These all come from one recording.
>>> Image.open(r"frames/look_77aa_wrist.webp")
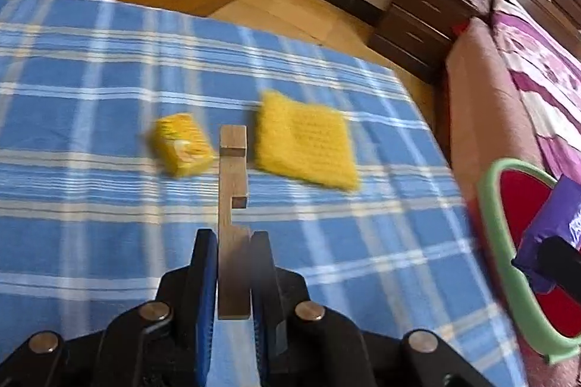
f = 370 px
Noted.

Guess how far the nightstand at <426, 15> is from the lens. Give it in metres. Approximately 1.576 metres
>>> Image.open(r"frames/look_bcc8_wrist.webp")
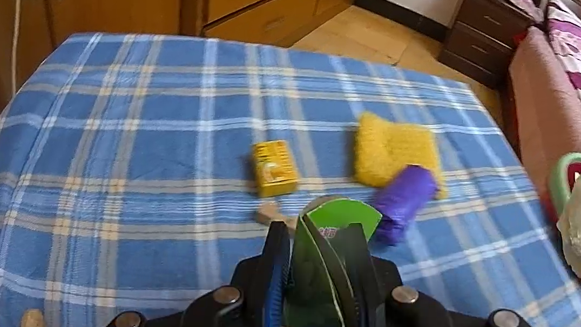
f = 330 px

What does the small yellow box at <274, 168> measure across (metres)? Approximately 0.031 metres
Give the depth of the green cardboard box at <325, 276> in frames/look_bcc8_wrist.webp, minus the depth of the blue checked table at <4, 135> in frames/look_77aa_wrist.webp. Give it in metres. -0.118 metres
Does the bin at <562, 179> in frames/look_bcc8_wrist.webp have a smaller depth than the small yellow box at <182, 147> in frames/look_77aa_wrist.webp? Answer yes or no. No
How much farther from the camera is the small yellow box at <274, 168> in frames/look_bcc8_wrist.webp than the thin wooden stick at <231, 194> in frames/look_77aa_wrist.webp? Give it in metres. 0.102 metres
